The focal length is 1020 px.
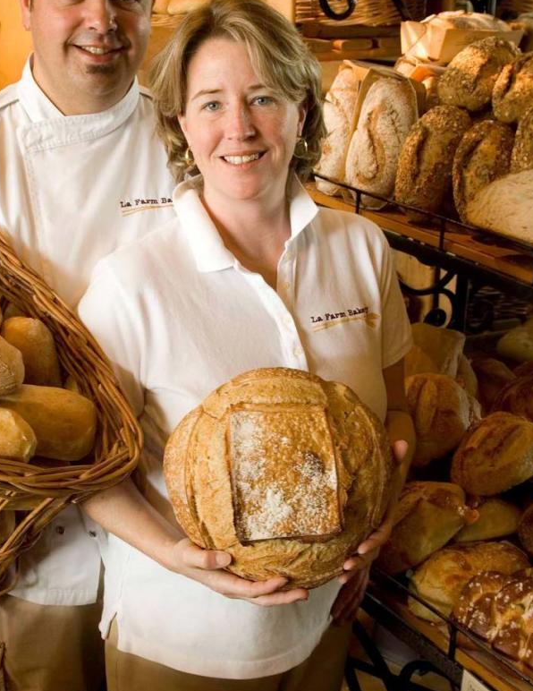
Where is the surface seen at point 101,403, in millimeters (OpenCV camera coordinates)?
(-219, 76, 1340)

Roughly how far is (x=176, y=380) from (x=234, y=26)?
497 mm

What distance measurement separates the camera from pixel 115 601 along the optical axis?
1.49 meters

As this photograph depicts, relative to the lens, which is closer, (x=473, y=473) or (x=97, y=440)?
(x=97, y=440)

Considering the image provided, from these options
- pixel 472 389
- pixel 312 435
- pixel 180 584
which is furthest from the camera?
pixel 472 389

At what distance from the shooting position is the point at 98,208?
1.62 m

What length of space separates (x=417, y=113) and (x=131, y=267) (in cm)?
64

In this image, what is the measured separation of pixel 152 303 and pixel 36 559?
49 cm

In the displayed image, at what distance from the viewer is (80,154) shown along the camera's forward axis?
1616 millimetres

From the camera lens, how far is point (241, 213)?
4.87 feet

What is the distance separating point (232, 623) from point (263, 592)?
0.23 m

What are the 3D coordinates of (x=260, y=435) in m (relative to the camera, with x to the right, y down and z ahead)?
(-0.01, 0.10, 1.17)

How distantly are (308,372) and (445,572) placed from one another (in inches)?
20.7

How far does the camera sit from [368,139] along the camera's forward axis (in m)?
1.77

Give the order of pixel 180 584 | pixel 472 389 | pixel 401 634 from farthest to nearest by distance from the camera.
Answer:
pixel 472 389 > pixel 401 634 > pixel 180 584

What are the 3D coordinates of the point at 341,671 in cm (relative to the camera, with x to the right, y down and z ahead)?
(12, 52, 166)

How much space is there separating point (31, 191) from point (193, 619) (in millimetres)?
702

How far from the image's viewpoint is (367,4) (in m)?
2.29

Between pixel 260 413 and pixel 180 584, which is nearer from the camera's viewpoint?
pixel 260 413

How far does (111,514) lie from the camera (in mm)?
1340

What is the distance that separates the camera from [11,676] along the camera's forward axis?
167 centimetres

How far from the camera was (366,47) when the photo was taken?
2357 millimetres
